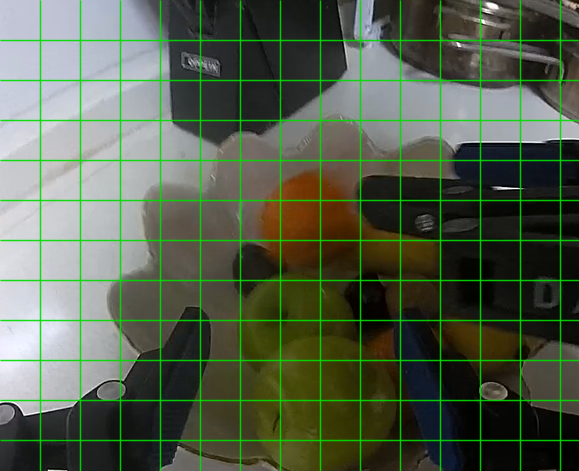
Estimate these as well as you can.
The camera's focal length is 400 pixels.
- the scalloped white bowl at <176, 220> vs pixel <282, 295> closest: pixel <282, 295>
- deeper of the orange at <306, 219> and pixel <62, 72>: pixel <62, 72>
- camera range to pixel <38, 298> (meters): 0.220
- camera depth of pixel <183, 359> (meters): 0.093
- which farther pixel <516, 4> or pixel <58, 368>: pixel <516, 4>
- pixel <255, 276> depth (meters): 0.194
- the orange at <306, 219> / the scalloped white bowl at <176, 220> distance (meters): 0.066
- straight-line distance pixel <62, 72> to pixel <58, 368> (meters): 0.230
